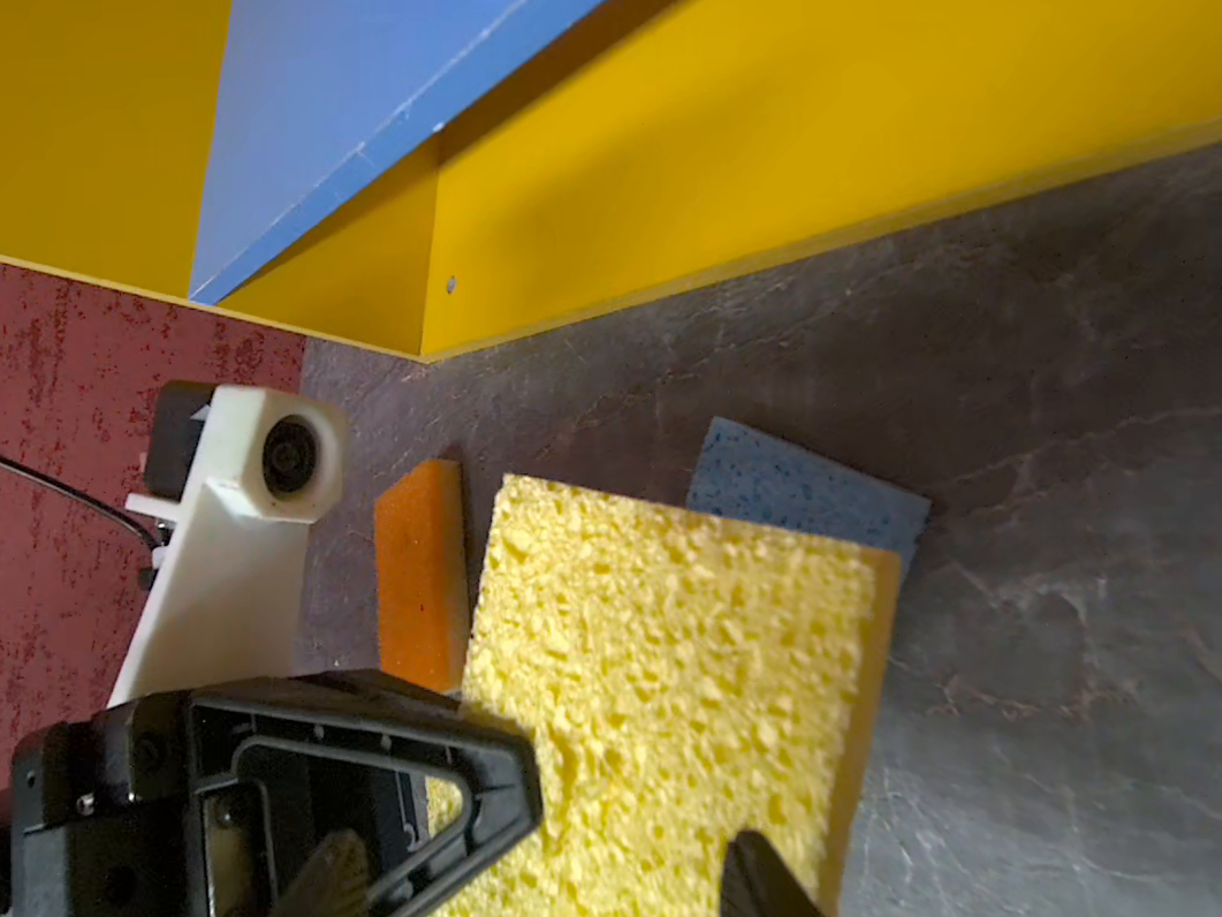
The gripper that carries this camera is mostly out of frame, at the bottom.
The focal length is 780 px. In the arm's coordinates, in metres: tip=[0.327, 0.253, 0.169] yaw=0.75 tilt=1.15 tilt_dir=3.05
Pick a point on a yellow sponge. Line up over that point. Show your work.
Yellow sponge: pixel (678, 644)
Where the gripper would land: (1095, 795)
Gap right in the image ≈ -0.012 m
Gap up in the image ≈ 0.029 m
Image right, in the arm's axes = (cos(yaw), sin(yaw)) = (cos(0.75), sin(0.75)) = (0.732, 0.682)
Image up, in the arm's axes = (-sin(yaw), cos(yaw)) = (-0.682, 0.732)
Move = gap right × image right + gap up × image up = -0.012 × (0.732, 0.682) + 0.029 × (-0.682, 0.732) = (-0.029, 0.013) m
Goal = tip + move = (0.327, 0.253) + (-0.029, 0.013) = (0.298, 0.266) m
Length of the move = √((-0.029)² + 0.013²) = 0.032 m
Lined up before the move (within 0.02 m)? 0.032 ≥ 0.02, so no
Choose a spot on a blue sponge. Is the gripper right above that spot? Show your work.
Blue sponge: pixel (756, 480)
Where the gripper would land: (1095, 795)
Gap right in the image ≈ -0.076 m
Gap up in the image ≈ 0.083 m
Image right, in the arm's axes = (cos(yaw), sin(yaw)) = (cos(0.75), sin(0.75)) = (0.732, 0.682)
Image up, in the arm's axes = (-sin(yaw), cos(yaw)) = (-0.682, 0.732)
Move = gap right × image right + gap up × image up = -0.076 × (0.732, 0.682) + 0.083 × (-0.682, 0.732) = (-0.112, 0.009) m
Goal = tip + move = (0.327, 0.253) + (-0.112, 0.009) = (0.215, 0.262) m
Length of the move = √((-0.112)² + 0.009²) = 0.112 m
Lined up (within 0.02 m)? 0.112 ≥ 0.02, so no
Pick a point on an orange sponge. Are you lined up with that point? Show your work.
Orange sponge: pixel (418, 515)
Where the gripper would land: (1095, 795)
Gap right in the image ≈ -0.293 m
Gap up in the image ≈ 0.106 m
Image right, in the arm's axes = (cos(yaw), sin(yaw)) = (cos(0.75), sin(0.75)) = (0.732, 0.682)
Image up, in the arm's axes = (-sin(yaw), cos(yaw)) = (-0.682, 0.732)
Move = gap right × image right + gap up × image up = -0.293 × (0.732, 0.682) + 0.106 × (-0.682, 0.732) = (-0.287, -0.122) m
Goal = tip + move = (0.327, 0.253) + (-0.287, -0.122) = (0.040, 0.131) m
Length of the move = √((-0.287)² + (-0.122)²) = 0.312 m
Lined up (within 0.02 m)? 0.312 ≥ 0.02, so no
